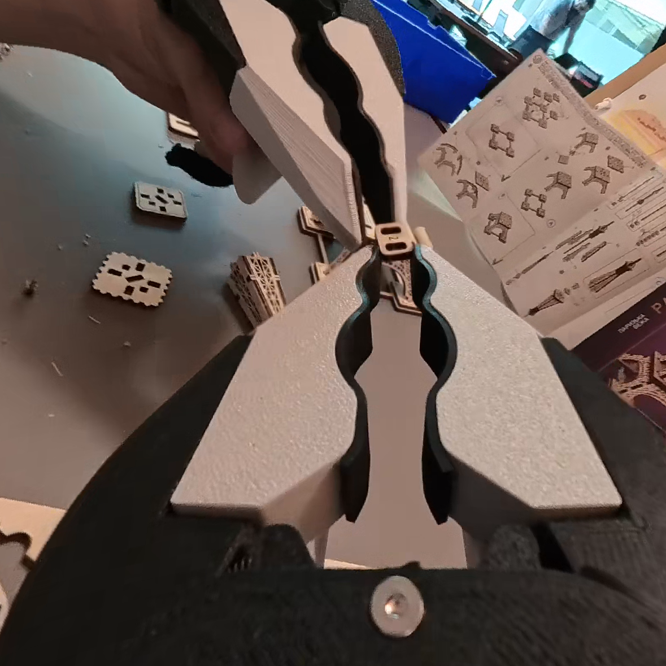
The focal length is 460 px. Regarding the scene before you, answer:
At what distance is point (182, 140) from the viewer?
1.050 feet

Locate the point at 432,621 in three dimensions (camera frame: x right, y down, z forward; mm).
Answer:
(11, 30, 51)

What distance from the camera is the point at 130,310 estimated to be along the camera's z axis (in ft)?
0.698

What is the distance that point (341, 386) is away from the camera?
0.276ft

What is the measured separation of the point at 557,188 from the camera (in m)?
0.395

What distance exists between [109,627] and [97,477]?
0.88 inches

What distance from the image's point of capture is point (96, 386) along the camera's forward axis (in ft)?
0.607

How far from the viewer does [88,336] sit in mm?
197

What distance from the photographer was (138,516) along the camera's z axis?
0.069 m

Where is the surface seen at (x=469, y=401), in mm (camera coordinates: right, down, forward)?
(24, 12, 78)

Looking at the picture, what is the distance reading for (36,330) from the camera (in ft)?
0.621

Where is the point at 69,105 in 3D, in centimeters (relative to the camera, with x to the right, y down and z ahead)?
(-15.5, -14.0, 28.7)

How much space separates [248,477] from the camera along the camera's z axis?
72 mm

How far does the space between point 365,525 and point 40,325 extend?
0.148m

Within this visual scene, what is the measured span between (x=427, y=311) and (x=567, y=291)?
12.16 inches
